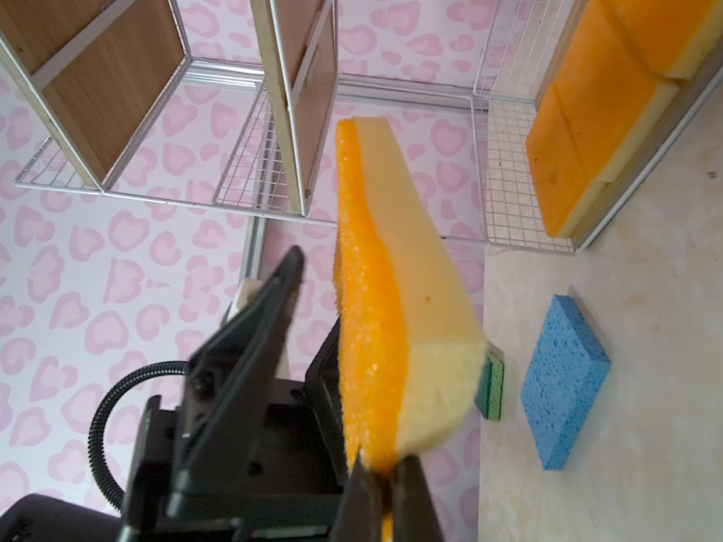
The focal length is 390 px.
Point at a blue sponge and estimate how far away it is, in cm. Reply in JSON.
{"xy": [567, 372], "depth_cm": 31.1}
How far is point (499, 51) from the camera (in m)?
0.64
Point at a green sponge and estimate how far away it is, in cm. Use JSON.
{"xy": [489, 394], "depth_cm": 50.0}
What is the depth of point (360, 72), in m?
0.73
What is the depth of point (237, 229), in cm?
71.1
